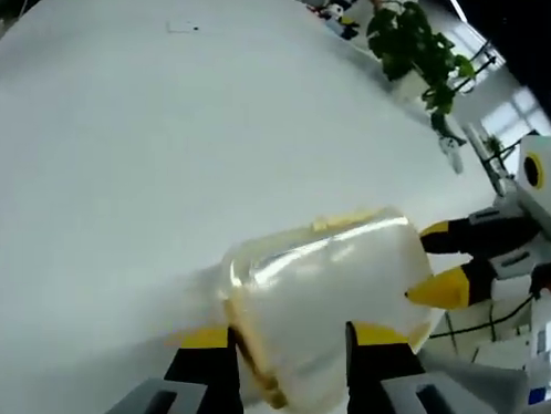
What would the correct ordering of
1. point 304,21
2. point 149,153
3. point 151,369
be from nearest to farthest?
point 151,369 → point 149,153 → point 304,21

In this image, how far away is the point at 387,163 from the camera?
371mm

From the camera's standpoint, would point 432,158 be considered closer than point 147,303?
No

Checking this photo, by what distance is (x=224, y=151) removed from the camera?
22.6 centimetres

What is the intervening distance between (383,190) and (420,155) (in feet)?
0.868

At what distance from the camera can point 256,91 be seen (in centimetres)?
29.1

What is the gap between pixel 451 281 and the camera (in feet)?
0.405

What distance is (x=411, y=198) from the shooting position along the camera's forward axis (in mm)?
361

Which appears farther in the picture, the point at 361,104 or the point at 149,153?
the point at 361,104

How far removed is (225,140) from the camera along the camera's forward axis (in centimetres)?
23.3

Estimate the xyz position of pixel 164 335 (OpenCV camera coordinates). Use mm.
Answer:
(-81, 90, 135)

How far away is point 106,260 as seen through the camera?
0.451 ft

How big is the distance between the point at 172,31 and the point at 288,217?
36.0 centimetres

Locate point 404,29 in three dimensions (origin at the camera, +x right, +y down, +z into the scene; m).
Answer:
(0.327, -0.479, 0.416)

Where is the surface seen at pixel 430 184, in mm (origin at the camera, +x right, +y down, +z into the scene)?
(346, -54, 441)

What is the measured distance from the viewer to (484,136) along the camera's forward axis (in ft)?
10.019

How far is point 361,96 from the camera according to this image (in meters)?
0.452

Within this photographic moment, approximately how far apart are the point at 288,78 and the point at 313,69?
0.102 m

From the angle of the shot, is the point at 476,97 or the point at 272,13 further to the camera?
the point at 476,97

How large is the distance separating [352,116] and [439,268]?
312mm

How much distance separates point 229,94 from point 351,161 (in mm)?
188

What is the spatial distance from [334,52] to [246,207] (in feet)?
1.833

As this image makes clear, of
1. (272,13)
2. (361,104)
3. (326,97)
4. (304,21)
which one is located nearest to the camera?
(326,97)
